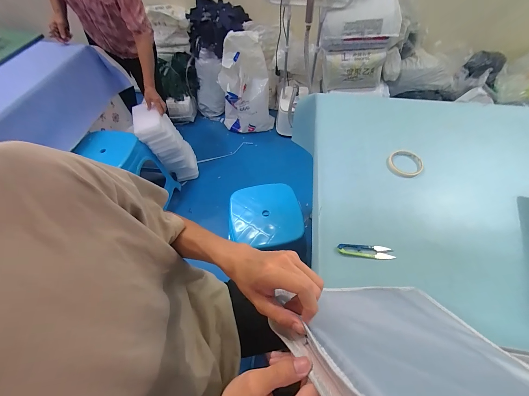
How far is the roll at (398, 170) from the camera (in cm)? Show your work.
Endpoints: (386, 164), (423, 164)
Physical size ≈ 10.1 cm
Apparent size = 423 - 386 = 37 px
Focal length ≈ 230 px
Distance = focal length * physical size / apparent size = 230 * 10.1 / 37 = 62.8 cm
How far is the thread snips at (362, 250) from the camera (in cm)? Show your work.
Endpoints: (336, 247), (392, 251)
Physical size ≈ 12.0 cm
Apparent size = sqrt((392 - 336)^2 + (251 - 247)^2) = 56 px
Distance = focal length * physical size / apparent size = 230 * 12.0 / 56 = 49.3 cm
